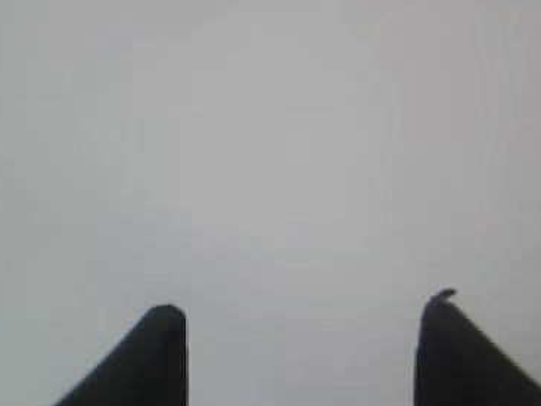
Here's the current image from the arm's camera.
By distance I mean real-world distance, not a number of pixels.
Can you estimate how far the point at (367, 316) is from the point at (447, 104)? Around 0.112 meters.
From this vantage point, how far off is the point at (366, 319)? It's about 0.357 meters away.
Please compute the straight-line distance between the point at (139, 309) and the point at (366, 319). Close to 0.120 meters.
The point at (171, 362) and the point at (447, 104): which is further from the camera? The point at (447, 104).
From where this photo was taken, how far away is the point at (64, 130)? It's about 0.410 meters away.
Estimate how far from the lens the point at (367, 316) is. It's 0.357 meters away.
